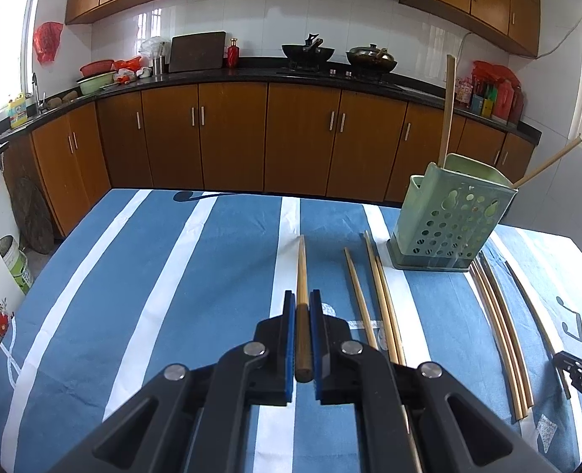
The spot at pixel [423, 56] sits 140 cm from the camera.
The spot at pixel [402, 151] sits 136 cm from the camera.
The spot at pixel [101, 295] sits 23 cm from the camera.
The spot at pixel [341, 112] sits 125 cm from the camera.
